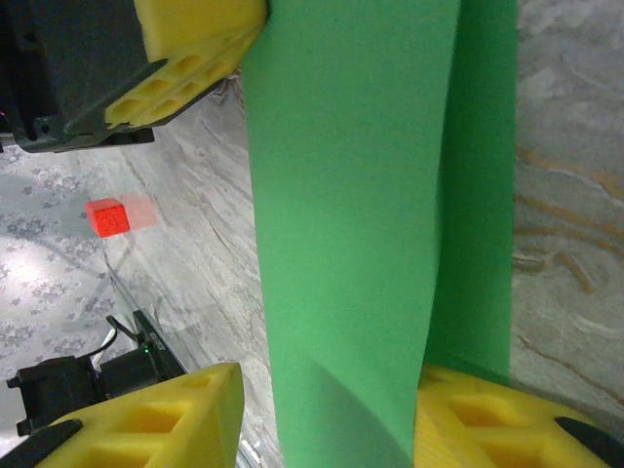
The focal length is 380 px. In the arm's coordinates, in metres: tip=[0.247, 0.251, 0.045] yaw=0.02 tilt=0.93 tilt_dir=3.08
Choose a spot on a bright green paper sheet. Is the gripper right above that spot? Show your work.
Bright green paper sheet: pixel (347, 77)
Spot straight below the gripper: (394, 335)
Error right in the image ≈ -0.021 m
Error up in the image ≈ 0.068 m
Image right, in the arm's axes = (cos(yaw), sin(yaw)) = (cos(0.02), sin(0.02)) = (1.000, 0.020)
Image up, in the arm's axes = (-sin(yaw), cos(yaw)) = (-0.020, 1.000)
Move = error right * image right + error up * image up = -0.021 * (1.000, 0.020) + 0.068 * (-0.020, 1.000) = (-0.022, 0.068) m
Target = tip + move = (0.247, 0.251) + (-0.022, 0.068) = (0.225, 0.319) m
Distance to move = sqrt((-0.022)^2 + 0.068^2) = 0.071 m
Lined up (within 0.02 m)? 0.071 >= 0.02, so no
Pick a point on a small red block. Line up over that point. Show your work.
Small red block: pixel (107, 216)
Spot straight below the gripper: (394, 335)
Error right in the image ≈ -0.369 m
Error up in the image ≈ -0.057 m (as if seen from straight overhead; perspective puts the point's pixel above the landing spot)
Image right, in the arm's axes = (cos(yaw), sin(yaw)) = (cos(0.02), sin(0.02)) = (1.000, 0.020)
Image up, in the arm's axes = (-sin(yaw), cos(yaw)) = (-0.020, 1.000)
Move = error right * image right + error up * image up = -0.369 * (1.000, 0.020) + (-0.057) * (-0.020, 1.000) = (-0.368, -0.064) m
Target = tip + move = (0.247, 0.251) + (-0.368, -0.064) = (-0.121, 0.187) m
Distance to move = sqrt((-0.368)^2 + (-0.064)^2) = 0.374 m
Lined up before moving (within 0.02 m)? 0.374 >= 0.02, so no
